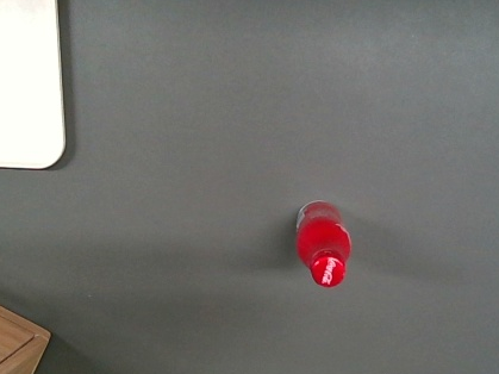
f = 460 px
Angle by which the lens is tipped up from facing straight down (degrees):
9°
